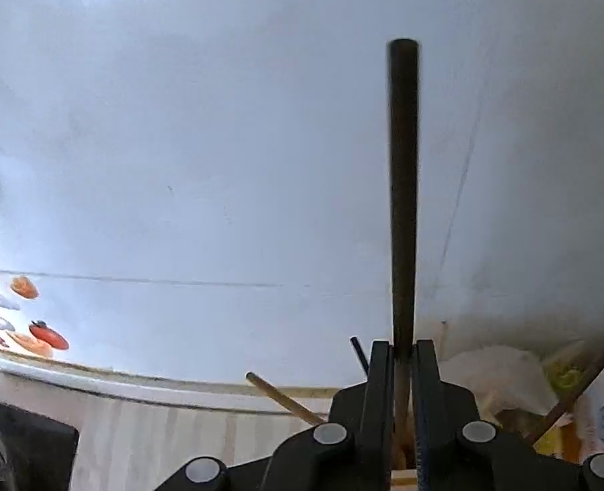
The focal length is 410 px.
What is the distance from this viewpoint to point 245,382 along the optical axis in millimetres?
461

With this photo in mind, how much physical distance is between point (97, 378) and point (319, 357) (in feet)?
1.062

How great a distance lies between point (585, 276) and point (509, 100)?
7.54 inches

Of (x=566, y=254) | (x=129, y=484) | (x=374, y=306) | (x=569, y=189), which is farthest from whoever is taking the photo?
(x=129, y=484)

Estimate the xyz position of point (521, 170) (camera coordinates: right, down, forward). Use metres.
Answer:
(0.134, -0.048, 0.225)

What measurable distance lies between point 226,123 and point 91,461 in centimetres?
48.1

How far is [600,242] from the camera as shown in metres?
0.258

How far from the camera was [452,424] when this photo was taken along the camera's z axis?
0.078 m

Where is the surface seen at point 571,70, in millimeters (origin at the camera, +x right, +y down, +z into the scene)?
(140, -97, 172)

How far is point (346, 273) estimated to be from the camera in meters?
0.309

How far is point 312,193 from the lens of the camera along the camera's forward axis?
257 mm

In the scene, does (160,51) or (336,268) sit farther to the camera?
(336,268)

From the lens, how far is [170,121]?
22.8cm

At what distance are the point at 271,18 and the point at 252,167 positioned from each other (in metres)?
0.092

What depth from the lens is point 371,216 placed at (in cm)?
26.6

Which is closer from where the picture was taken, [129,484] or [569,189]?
[569,189]

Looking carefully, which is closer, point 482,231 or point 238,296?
point 482,231

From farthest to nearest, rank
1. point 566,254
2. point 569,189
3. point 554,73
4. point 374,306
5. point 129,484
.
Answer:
point 129,484
point 374,306
point 566,254
point 569,189
point 554,73

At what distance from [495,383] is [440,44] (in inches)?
10.78

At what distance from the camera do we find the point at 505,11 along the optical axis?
159mm

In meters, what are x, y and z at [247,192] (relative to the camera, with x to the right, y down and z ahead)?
(-0.036, -0.034, 0.262)

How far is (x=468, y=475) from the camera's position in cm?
6.5

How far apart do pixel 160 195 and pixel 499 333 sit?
12.44 inches
